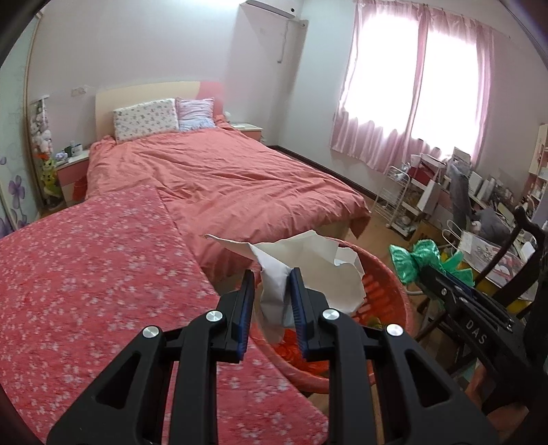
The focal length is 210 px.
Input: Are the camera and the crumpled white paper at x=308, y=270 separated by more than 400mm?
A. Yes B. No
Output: B. No
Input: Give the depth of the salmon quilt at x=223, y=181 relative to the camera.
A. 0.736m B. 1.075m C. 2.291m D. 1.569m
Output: B. 1.075m
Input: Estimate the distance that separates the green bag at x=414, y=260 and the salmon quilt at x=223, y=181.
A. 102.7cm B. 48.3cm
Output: A. 102.7cm
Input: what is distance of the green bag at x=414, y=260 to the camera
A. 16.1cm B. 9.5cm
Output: A. 16.1cm
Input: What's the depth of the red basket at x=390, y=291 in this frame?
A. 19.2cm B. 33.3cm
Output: B. 33.3cm
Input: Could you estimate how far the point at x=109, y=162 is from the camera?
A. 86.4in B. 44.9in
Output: B. 44.9in
